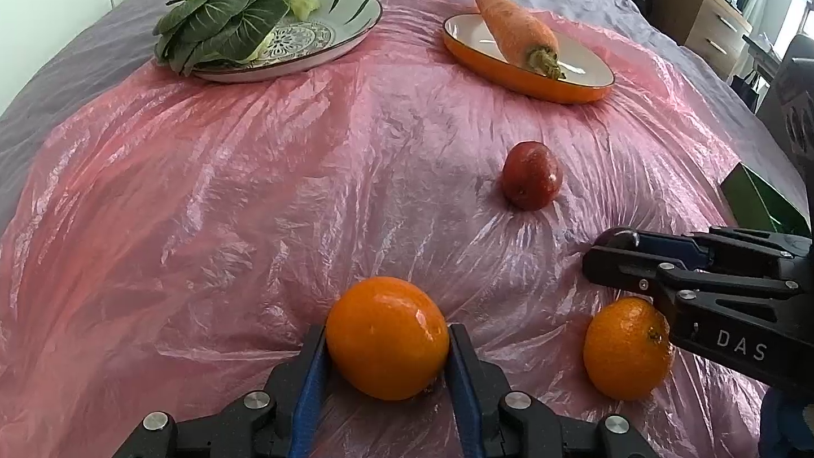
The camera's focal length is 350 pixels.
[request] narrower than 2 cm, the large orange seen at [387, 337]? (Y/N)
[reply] N
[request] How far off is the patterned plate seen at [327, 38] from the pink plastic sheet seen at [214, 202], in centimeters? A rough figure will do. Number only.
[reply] 22
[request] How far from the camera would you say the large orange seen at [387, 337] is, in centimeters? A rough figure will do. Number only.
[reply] 10
